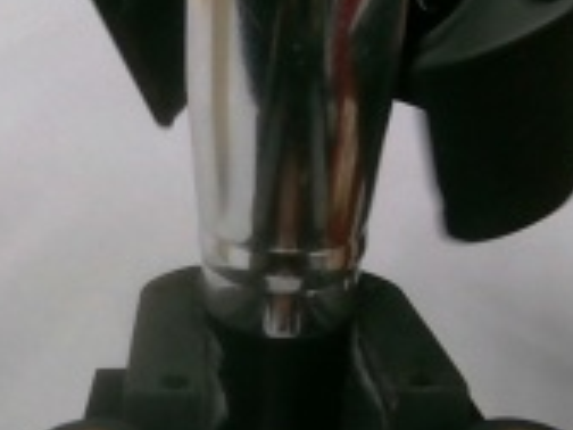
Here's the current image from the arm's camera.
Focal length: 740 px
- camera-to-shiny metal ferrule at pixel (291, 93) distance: 0.069 metres
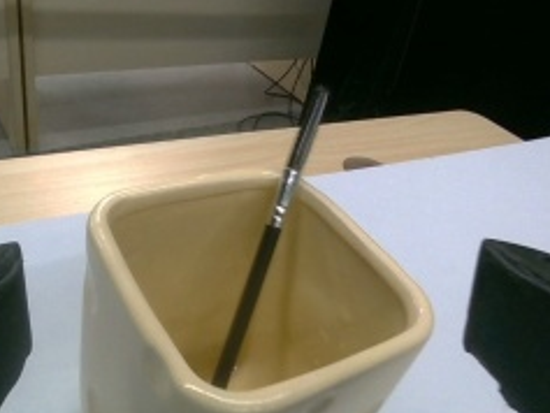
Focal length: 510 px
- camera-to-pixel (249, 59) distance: 1.727 metres
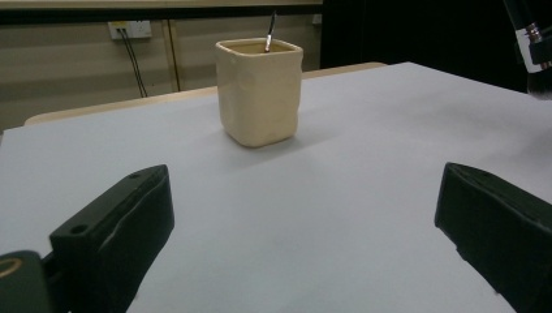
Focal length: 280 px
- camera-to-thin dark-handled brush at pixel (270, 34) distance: 0.346 metres
